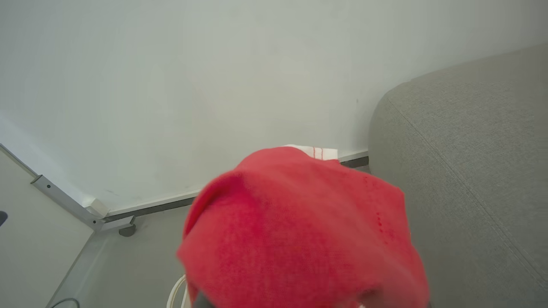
From the camera, how far is the point at (x=44, y=64) (millimetres)? Answer in a sentence. That's 589 mm.
What's the range from the camera to the point at (x=256, y=74) (millimetres)? Answer in a sentence. It's roughly 598 mm from the lens.
is the point at (x=478, y=214) behind the point at (x=442, y=215) depth-wise
Write 1 for yes and 0 for no. 0
how far is it the point at (x=171, y=184) to the point at (x=478, y=214)
Use millimetres. Answer in a sentence. It's about 929 mm.
please estimate depth for the point at (x=113, y=254)
Use millimetres. Tell me briefly. Around 878 mm.
Under 1300 mm from the camera, the point at (x=428, y=52)? Write 1 for yes and 0 for no. 1
Compute the depth of the point at (x=171, y=184) in camera coordinates. Use millimetres. Answer in a sentence. The point at (x=171, y=184) sits about 876 mm away.
